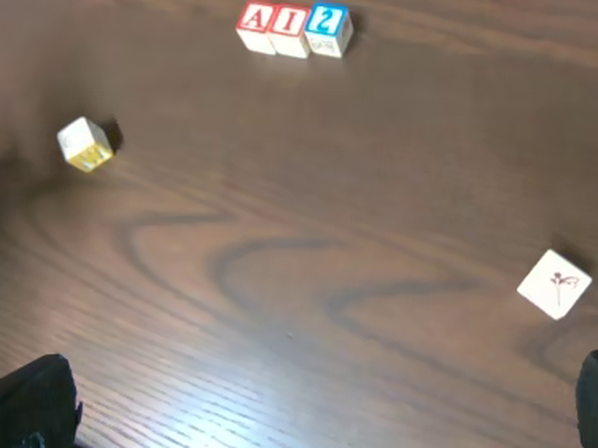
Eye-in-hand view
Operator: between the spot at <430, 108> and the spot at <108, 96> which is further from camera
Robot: The spot at <108, 96>.
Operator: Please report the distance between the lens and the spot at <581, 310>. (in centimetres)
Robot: 33.2cm.
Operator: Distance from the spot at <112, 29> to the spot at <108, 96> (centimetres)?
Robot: 7.8cm.
